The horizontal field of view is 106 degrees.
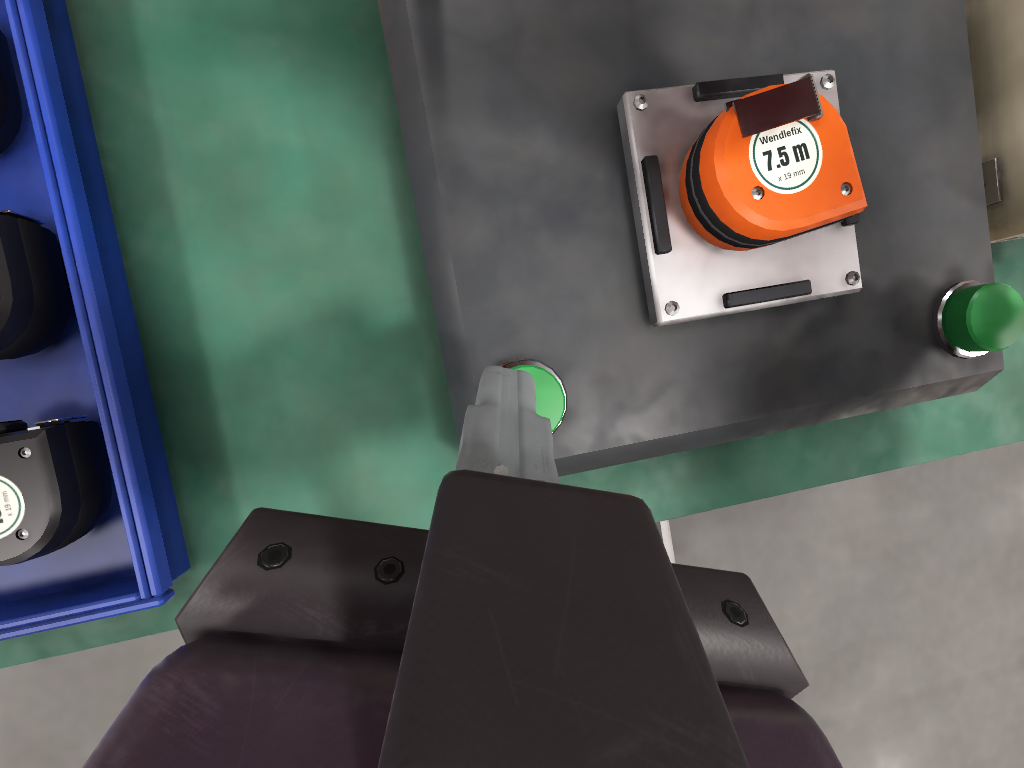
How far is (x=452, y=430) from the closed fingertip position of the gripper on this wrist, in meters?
0.12

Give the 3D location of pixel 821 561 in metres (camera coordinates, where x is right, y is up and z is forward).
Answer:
(0.955, -0.548, 1.195)

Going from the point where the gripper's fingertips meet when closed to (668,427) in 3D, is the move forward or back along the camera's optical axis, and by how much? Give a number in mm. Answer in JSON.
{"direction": "forward", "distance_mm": 65}

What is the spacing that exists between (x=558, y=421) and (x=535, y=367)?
1.19 inches

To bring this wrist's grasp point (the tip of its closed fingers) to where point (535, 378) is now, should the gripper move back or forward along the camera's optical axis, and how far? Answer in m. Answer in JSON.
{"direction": "forward", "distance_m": 0.039}

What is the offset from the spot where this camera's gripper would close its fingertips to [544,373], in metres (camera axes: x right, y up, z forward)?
(0.020, 0.011, 0.040)

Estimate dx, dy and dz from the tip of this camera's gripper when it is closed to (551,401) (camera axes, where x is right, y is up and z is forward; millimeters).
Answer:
(24, -4, 41)

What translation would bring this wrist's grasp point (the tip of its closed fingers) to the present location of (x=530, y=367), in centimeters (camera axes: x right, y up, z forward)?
(1.3, 1.4, 3.9)

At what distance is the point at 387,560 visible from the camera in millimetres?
64

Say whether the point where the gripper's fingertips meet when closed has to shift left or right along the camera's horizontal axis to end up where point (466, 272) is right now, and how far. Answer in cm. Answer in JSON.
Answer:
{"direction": "left", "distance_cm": 2.1}

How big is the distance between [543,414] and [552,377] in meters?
0.02

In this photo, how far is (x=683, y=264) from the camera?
208 mm

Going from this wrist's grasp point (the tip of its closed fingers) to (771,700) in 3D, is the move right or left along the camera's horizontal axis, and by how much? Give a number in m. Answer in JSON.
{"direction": "right", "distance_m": 0.043}

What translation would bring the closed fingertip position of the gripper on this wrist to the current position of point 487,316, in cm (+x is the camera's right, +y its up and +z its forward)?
(-1.0, 4.2, 5.2)

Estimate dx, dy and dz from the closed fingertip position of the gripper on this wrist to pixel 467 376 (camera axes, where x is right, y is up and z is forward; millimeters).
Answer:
(-21, 9, 54)

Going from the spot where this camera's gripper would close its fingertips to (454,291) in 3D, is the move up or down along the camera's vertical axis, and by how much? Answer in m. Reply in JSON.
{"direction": "up", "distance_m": 0.055}

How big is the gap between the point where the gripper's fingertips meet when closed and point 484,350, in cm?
5.8

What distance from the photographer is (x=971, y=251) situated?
0.24 metres

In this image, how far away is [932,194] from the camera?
23.6 centimetres

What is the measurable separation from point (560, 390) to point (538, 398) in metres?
0.01
